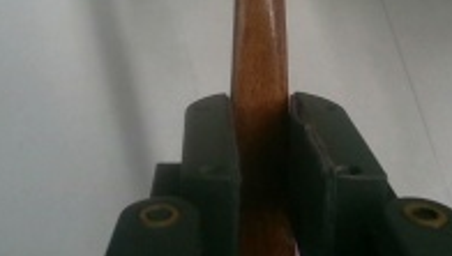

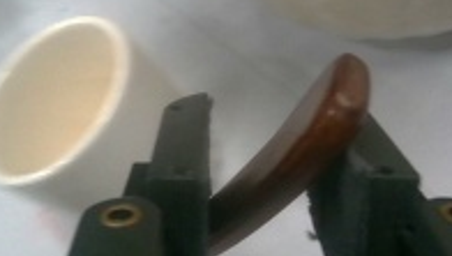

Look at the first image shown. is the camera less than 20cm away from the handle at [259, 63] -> yes
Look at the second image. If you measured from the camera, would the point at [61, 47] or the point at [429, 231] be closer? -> point at [429, 231]
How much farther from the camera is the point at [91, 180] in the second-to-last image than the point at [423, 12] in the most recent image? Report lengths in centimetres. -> 4.7
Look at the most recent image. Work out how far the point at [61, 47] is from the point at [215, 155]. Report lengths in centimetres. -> 7.4
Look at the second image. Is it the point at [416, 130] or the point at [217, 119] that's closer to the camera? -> point at [416, 130]
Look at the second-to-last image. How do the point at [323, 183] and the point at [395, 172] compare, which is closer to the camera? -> point at [323, 183]
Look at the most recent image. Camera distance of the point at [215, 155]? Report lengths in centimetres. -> 20.7
